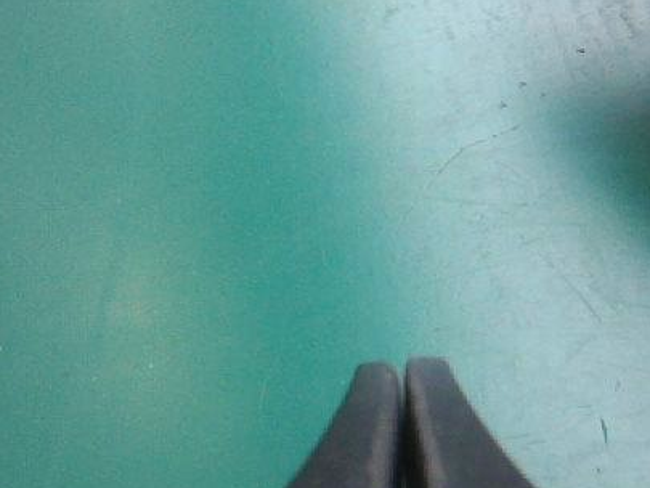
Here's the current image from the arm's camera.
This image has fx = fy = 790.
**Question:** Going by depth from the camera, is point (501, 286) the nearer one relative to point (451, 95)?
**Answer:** Yes.

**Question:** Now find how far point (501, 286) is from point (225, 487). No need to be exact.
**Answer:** 116 millimeters.

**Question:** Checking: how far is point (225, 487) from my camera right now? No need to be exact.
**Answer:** 269 millimeters.

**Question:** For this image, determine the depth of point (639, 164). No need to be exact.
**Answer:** 296 millimeters.

